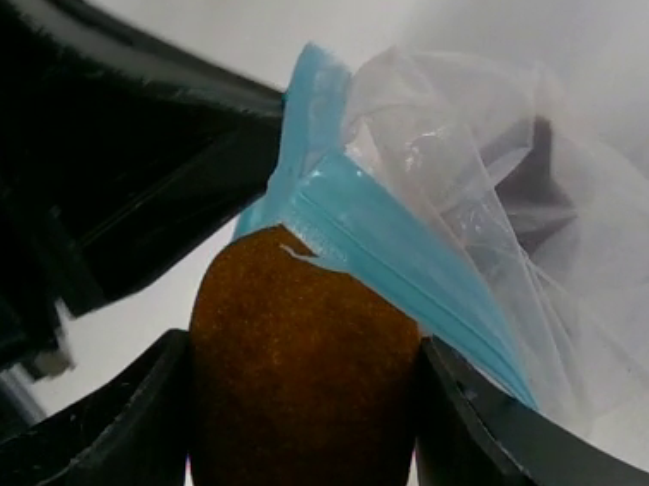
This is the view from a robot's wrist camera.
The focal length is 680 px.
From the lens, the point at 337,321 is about 0.121m away.
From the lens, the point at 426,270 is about 0.140m away.
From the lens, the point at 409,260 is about 0.137m away.
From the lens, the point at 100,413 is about 0.094m away.
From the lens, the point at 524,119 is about 0.311m away.
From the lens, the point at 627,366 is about 0.281m away.
